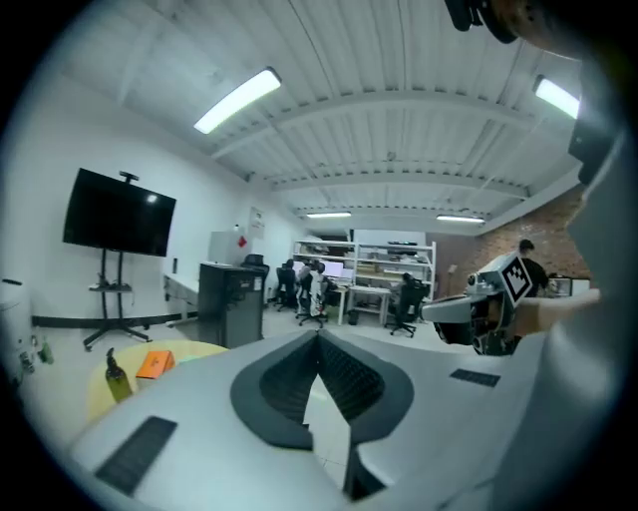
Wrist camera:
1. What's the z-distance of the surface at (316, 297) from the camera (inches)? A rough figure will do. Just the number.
146
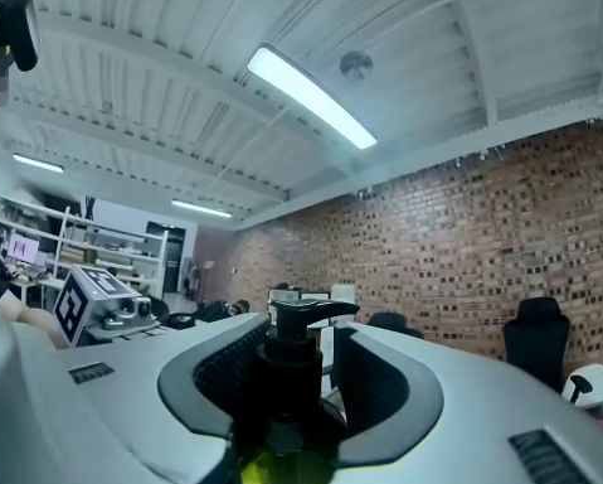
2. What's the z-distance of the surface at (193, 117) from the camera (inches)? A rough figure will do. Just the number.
92
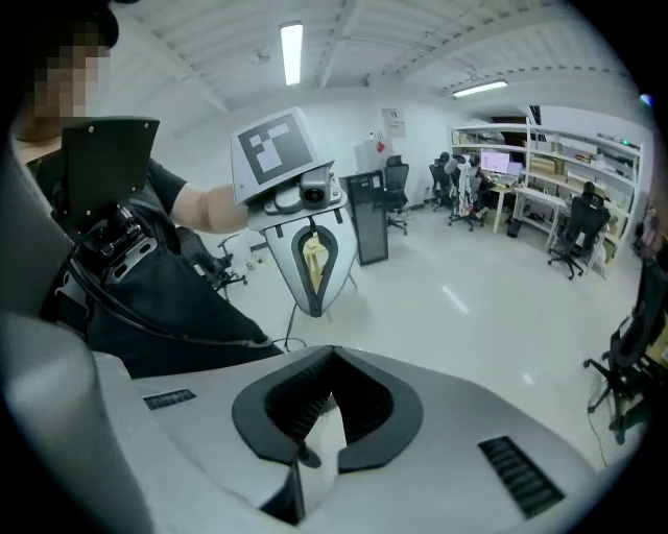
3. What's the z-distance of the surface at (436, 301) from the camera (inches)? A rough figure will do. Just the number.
73
